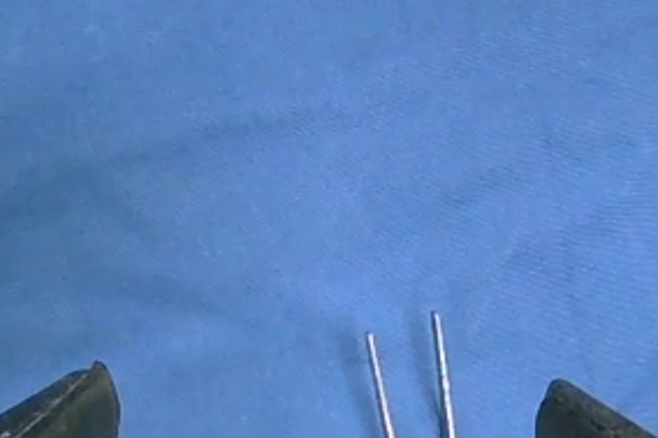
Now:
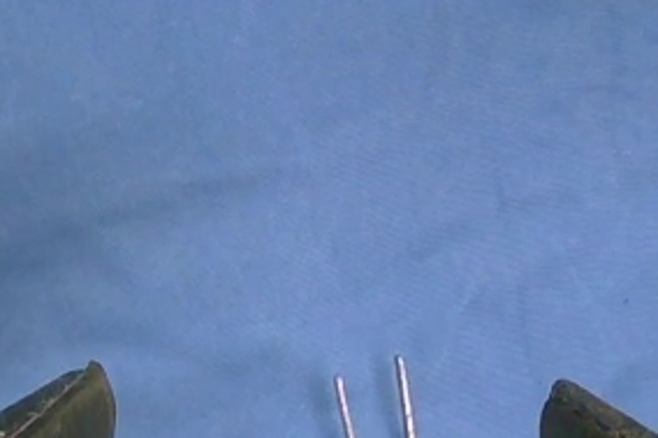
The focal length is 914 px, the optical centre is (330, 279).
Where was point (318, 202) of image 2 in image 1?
[350, 145]
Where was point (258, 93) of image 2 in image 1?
[286, 26]
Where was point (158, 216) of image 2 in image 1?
[178, 159]
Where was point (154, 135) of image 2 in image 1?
[173, 71]
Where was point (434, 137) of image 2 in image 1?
[477, 76]
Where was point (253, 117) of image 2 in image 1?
[281, 51]
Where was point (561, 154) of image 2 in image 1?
[616, 95]
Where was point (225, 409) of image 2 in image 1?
[249, 365]
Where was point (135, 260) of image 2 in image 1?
[153, 206]
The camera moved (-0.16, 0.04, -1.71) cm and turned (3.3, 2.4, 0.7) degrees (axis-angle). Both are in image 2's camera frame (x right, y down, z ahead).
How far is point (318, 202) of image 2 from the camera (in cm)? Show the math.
Match in image 1: (350, 145)
Lens distortion: small
Without the rotation = (350, 145) rotated by (-3.3, -2.4, -0.7) degrees = (310, 198)
Shift in x = 310 - 318 = -8 px, too small to triangulate
Depth by eye ≈ 25.4 cm
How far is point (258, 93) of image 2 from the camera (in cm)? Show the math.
Match in image 1: (286, 26)
Lens distortion: small
Without the rotation = (286, 26) rotated by (-3.3, -2.4, -0.7) degrees = (246, 82)
Shift in x = 246 - 258 = -12 px
Pixels from centre = 246 - 330 = -84 px
Depth = (focal length · move right - pixels from centre · move ahead) / shift = (914 · (-0.16) - (-84) · (-1.71)) / (-12) = (-146.24 - 143.64) / (-12) = -289.88 / (-12) = 24.2 cm
